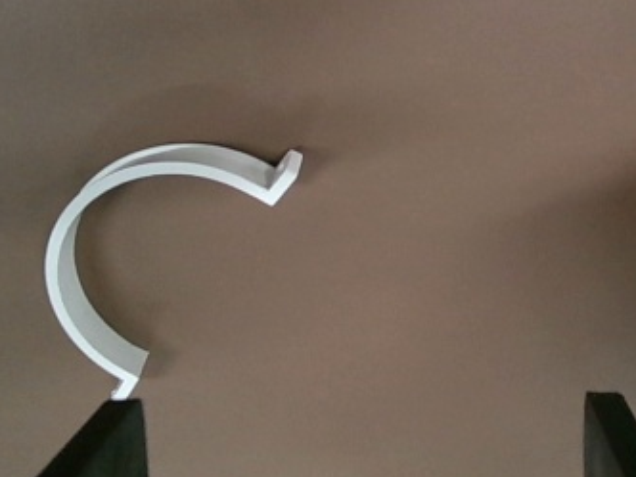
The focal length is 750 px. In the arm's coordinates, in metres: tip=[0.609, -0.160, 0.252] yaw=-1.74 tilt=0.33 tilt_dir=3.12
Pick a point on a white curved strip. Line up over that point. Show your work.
White curved strip: at (64, 263)
Going straight down, the gripper lands at: (370, 50)
Gap right in the image ≈ -0.183 m
Gap up in the image ≈ -0.117 m
Image right, in the arm's axes = (cos(yaw), sin(yaw)) = (cos(-1.74), sin(-1.74)) = (-0.168, -0.986)
Image up, in the arm's axes = (-sin(yaw), cos(yaw)) = (0.986, -0.168)
Move = gap right * image right + gap up * image up = -0.183 * (-0.168, -0.986) + (-0.117) * (0.986, -0.168) = (-0.085, 0.200) m
New position = tip + move = (0.609, -0.160) + (-0.085, 0.200) = (0.524, 0.040) m
Length of the move = sqrt((-0.085)^2 + 0.200^2) = 0.217 m
Lined up to begin with (within 0.02 m)? 0.217 >= 0.02, so no
